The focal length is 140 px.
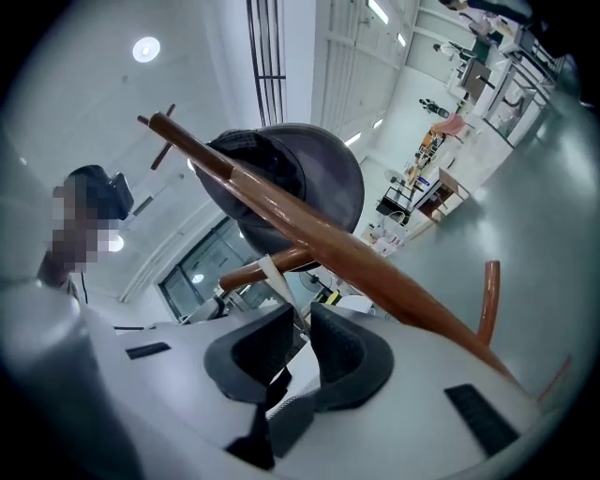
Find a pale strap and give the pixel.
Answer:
(275, 277)

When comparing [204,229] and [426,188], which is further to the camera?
[204,229]

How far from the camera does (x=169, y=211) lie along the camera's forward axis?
10.687ft

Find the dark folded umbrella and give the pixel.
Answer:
(291, 169)

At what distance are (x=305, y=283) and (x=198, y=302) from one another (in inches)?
121.79

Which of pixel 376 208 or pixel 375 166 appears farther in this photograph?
pixel 375 166

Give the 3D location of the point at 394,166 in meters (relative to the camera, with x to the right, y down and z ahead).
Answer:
(4.322, -3.226, 5.501)

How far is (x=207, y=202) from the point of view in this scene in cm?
380.7

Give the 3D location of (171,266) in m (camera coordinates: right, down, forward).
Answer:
(-4.084, 0.971, 3.493)

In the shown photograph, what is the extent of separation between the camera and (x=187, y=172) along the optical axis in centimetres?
331.9

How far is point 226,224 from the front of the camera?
4.394m

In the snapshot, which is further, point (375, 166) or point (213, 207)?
point (375, 166)

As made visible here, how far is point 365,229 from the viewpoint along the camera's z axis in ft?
12.840

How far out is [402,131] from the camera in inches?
166.74

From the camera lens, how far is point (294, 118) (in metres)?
1.873

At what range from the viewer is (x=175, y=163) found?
9.558 ft

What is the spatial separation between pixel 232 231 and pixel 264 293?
2.258 meters

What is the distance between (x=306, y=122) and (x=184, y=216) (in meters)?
4.316

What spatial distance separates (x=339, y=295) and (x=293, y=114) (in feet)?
10.561
